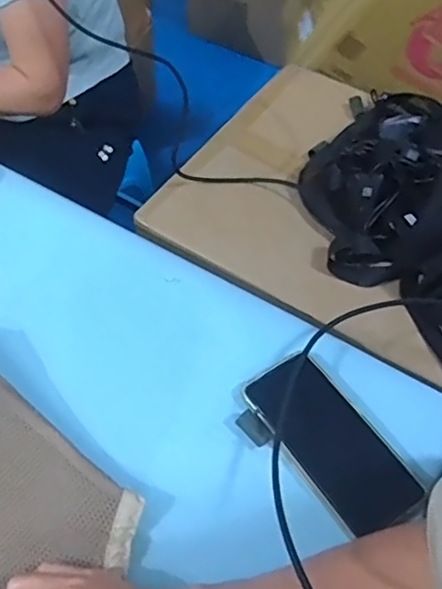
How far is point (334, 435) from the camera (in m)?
0.49
